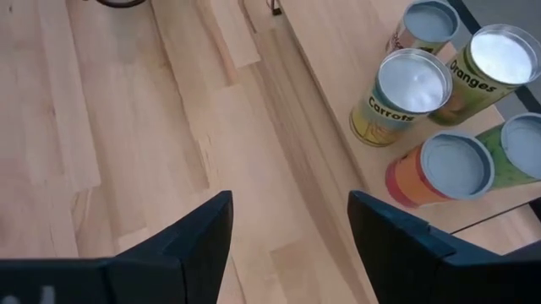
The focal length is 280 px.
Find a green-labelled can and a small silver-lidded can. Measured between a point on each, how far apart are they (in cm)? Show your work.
Green-labelled can: at (511, 140), depth ≈ 25.9 cm
Small silver-lidded can: at (427, 28), depth ≈ 32.4 cm
Gap in the image plane ≈ 14.2 cm
Depth gap = 32.4 - 25.9 = 6.5 cm
Distance = √(gap in the image plane² + depth gap²) = √(14.2² + 6.5²) = 15.6 cm
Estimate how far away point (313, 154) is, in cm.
38.8
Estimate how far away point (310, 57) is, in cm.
38.0
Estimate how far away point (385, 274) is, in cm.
8.0
